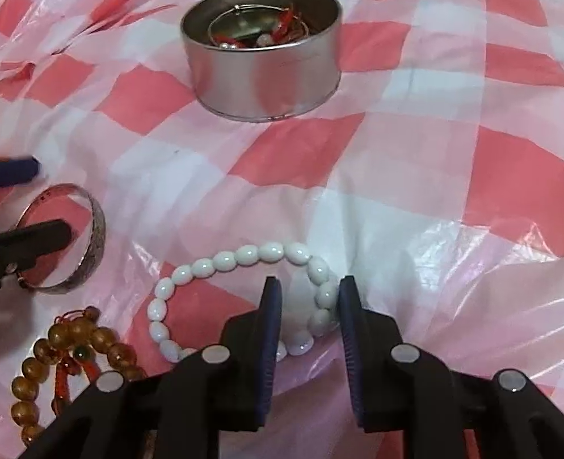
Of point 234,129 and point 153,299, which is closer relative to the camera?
point 153,299

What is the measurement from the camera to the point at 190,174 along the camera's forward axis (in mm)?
163

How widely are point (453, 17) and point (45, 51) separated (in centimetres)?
36.0

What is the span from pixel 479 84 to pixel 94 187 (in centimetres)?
21.7

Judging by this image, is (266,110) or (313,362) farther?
(266,110)

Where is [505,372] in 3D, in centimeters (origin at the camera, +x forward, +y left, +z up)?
(6.6, -5.2, -3.5)

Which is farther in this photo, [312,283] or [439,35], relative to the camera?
[439,35]

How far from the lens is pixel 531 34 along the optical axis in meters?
0.180

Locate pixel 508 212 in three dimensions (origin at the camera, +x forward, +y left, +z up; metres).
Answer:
(0.115, -0.087, 0.005)

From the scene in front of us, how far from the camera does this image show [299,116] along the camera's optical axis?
0.189 m

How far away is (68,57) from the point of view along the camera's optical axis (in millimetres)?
238

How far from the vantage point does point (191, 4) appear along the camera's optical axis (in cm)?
25.7

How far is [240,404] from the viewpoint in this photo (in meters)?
0.070

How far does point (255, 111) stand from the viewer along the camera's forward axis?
18.7 centimetres

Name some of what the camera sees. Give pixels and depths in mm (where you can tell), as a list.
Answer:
- round metal tin [262, 50]: 151 mm
- white bead bracelet [247, 295]
- silver bangle [67, 241]

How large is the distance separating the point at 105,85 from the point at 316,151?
0.155m

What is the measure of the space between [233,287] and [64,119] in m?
0.173

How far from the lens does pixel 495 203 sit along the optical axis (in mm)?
118
